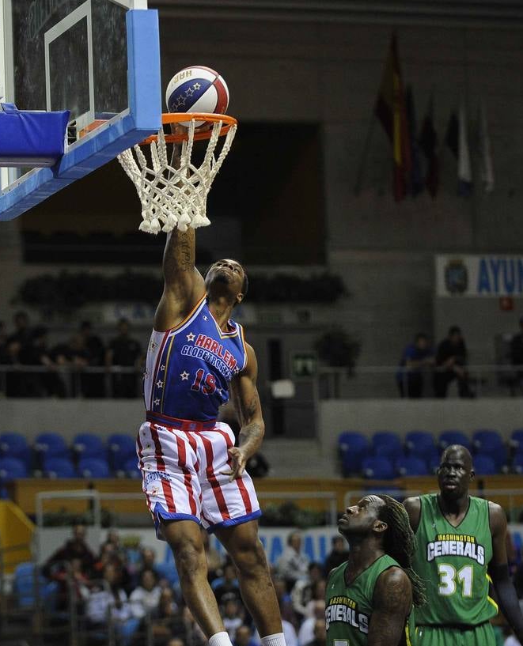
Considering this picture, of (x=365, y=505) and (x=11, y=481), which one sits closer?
(x=365, y=505)

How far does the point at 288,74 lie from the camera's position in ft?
93.0

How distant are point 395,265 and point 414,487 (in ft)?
30.1

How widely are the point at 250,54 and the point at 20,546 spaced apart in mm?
14177

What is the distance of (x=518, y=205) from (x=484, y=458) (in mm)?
8667

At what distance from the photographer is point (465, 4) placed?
26492 mm

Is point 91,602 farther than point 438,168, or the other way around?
point 438,168

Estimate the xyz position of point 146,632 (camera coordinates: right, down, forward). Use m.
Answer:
(-1.25, 3.38, 14.62)

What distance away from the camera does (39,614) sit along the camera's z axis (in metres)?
15.5

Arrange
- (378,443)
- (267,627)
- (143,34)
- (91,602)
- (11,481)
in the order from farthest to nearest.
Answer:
(378,443), (11,481), (91,602), (267,627), (143,34)

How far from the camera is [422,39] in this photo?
95.1ft

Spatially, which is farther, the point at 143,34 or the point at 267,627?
the point at 267,627

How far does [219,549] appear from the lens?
673 inches

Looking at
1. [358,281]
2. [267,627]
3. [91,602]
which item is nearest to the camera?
[267,627]

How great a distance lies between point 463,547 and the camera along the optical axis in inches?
293

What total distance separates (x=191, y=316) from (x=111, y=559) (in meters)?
9.37

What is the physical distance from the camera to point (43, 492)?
1907 centimetres

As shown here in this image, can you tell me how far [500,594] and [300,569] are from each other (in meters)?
9.27

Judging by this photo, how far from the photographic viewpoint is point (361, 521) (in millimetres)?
6253

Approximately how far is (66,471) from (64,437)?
69.5 inches

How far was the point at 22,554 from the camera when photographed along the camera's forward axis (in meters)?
18.6

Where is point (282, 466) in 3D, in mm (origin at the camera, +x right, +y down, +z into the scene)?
(361, 2525, 23548)

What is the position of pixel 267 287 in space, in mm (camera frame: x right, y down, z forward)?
(109, -703, 26534)
